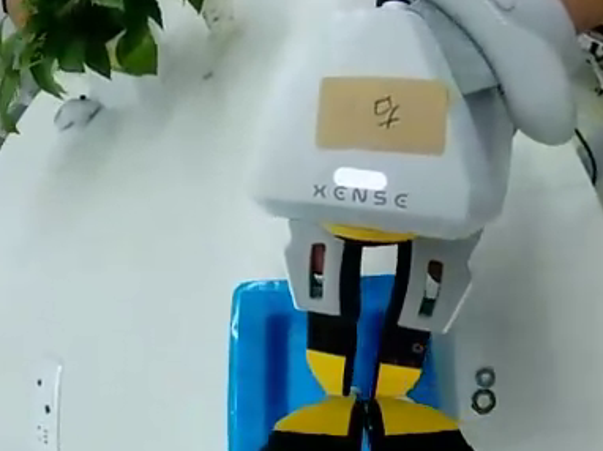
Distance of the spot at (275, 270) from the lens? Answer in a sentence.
Along the camera's viewing axis, the spot at (275, 270) is 276mm out.
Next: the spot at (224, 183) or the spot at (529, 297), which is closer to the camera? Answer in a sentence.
Between the spot at (224, 183) and the spot at (529, 297), the one more in the foreground is the spot at (529, 297).
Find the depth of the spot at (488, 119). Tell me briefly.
The spot at (488, 119) sits 68mm from the camera.
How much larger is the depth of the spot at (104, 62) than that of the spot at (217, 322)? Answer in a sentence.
The distance from the camera to the spot at (104, 62) exceeds that to the spot at (217, 322) by 68mm.
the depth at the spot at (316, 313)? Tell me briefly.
The camera is separated from the spot at (316, 313) by 155mm.
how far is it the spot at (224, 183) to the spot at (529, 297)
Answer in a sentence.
A straight line from the spot at (224, 183) to the spot at (529, 297) would be 305mm long.
